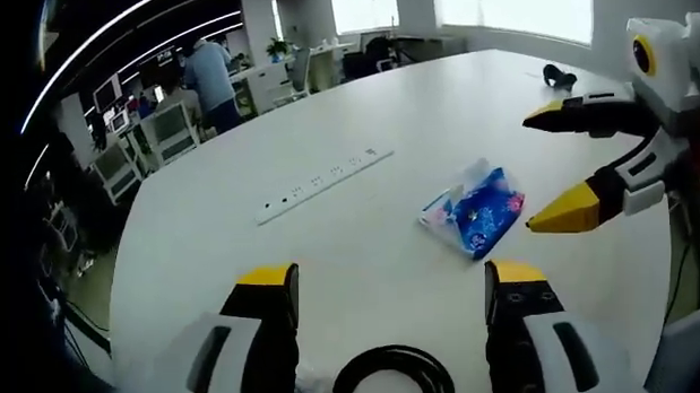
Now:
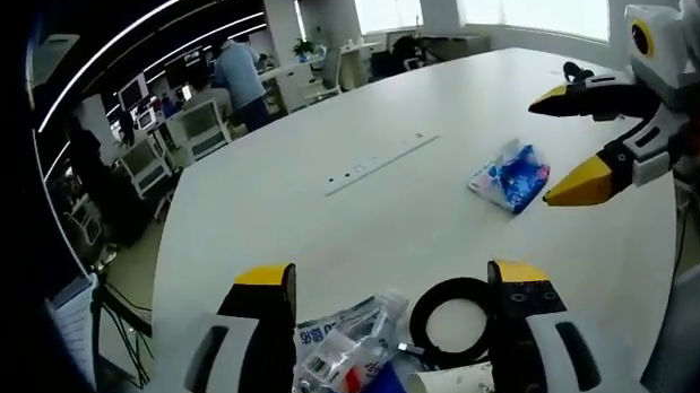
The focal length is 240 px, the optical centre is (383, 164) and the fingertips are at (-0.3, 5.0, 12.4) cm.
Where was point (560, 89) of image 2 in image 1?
[556, 104]
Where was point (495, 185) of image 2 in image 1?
[451, 225]
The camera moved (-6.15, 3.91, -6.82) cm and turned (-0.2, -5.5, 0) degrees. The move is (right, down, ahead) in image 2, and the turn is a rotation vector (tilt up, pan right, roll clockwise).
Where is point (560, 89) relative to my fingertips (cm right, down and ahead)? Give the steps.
In image 1: (556, 104)
Lens distortion: too large to triangulate
Depth ≈ 18.0 cm
Right of the camera ≈ 17.3 cm
Down from the camera ≈ -7.3 cm
Offset = (right, down, depth) - fingertips = (17.3, -7.3, 18.0) - (-0.3, 5.0, 12.4) = (17.6, -12.3, 5.6) cm
Would the fingertips close on that exact spot? no
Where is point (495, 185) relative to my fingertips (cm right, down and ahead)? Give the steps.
In image 1: (451, 225)
Lens distortion: small
Corrected for the turn = (451, 225) rotated by (0.2, 5.5, 0) degrees = (477, 226)
Shift in y = 226 - 185 = 41 px
Pixels from centre = 226 - 164 = 62 px
Depth = (focal length · move down - pixels from centre · move ahead) / shift = (240 · 3.91 - 62 · (-6.82)) / 41 = (938.4 - (-422.84)) / 41 = 1361.24 / 41 = 33.2 cm
Right of the camera ≈ 16.8 cm
Down from the camera ≈ 3.3 cm
Offset = (right, down, depth) - fingertips = (16.8, 3.3, 33.2) - (-0.3, 5.0, 12.4) = (17.1, -1.7, 20.8) cm
Would the fingertips close on that exact spot? no
